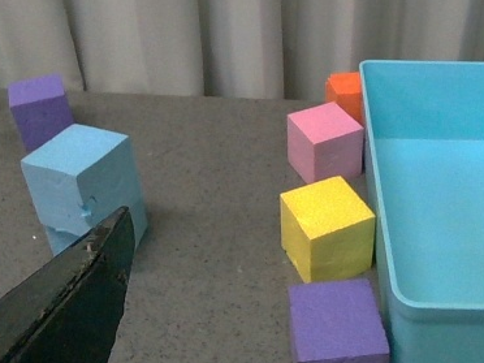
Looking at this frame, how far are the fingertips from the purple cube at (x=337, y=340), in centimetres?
25.4 centimetres
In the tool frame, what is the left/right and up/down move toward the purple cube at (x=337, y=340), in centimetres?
1.9 centimetres to the right, 21.8 centimetres down
